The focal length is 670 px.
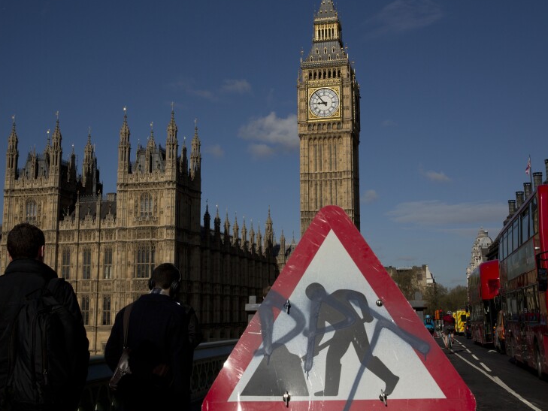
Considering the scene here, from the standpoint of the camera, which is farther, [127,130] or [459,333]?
[459,333]

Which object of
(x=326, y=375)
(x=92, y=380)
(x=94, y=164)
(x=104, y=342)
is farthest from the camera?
(x=94, y=164)

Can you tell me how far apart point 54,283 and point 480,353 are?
2850cm

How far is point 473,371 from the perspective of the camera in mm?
20351

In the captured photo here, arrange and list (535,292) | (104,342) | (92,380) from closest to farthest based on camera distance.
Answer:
1. (92,380)
2. (535,292)
3. (104,342)

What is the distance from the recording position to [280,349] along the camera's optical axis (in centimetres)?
344

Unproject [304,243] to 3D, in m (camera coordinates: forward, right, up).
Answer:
(3.62, 0.16, -0.20)

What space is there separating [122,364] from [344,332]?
75.2 inches

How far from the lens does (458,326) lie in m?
65.0

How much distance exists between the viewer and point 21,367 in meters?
3.71

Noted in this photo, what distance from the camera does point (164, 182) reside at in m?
53.7

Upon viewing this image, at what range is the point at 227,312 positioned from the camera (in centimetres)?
6367

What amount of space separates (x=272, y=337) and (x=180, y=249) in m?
51.0

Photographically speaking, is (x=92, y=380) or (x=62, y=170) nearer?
(x=92, y=380)

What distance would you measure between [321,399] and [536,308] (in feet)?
48.4

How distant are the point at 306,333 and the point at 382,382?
45 centimetres

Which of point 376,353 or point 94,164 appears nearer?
point 376,353

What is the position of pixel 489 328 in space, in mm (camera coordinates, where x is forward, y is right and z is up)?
(33308, 10777, -6157)

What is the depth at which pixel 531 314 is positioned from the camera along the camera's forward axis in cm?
1722

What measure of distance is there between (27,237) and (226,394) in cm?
170

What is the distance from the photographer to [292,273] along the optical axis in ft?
11.7

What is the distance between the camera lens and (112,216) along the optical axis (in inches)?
2191

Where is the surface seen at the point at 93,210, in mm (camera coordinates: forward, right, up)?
(58230, -15668, -386)
